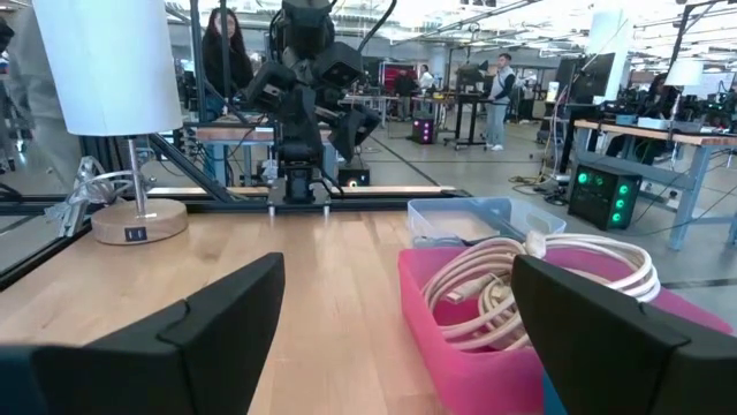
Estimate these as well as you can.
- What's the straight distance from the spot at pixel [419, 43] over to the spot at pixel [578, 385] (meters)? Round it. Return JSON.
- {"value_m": 5.5}
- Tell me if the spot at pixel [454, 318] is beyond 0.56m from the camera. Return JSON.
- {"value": false}
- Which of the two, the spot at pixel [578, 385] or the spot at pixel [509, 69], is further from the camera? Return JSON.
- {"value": "spot at pixel [509, 69]"}
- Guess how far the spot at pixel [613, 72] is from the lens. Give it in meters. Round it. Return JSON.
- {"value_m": 3.7}
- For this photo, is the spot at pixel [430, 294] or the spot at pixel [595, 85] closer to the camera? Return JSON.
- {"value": "spot at pixel [430, 294]"}
